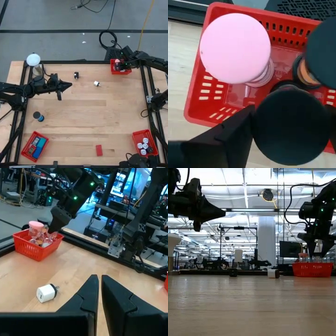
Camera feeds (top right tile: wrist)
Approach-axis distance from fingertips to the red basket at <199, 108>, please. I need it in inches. 1.3 in.
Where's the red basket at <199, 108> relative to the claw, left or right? Left.
